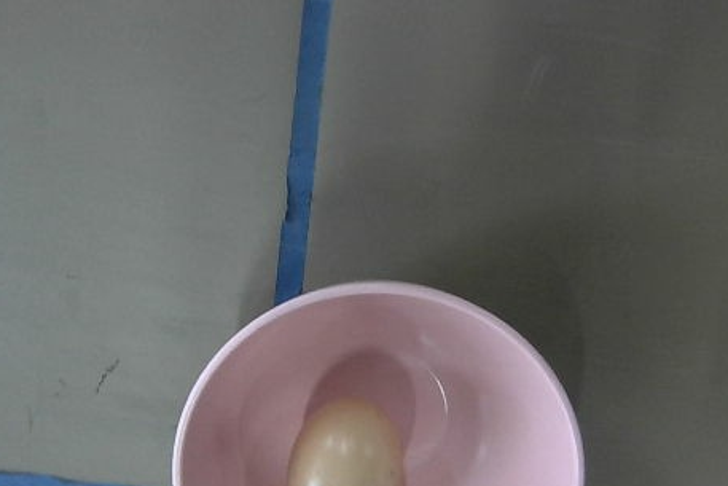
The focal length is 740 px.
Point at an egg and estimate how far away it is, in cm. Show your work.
Position in the image: (344, 470)
Endpoints: (289, 478), (403, 478)
Size in the image = 403 - 289 = 114 px
Real size ≈ 4.4 cm
Distance = focal length · real size / size in the image = 740 · 4.4 / 114 = 28.6 cm
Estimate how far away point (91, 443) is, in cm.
30.1
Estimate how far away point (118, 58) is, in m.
0.268
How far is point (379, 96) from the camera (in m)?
0.270
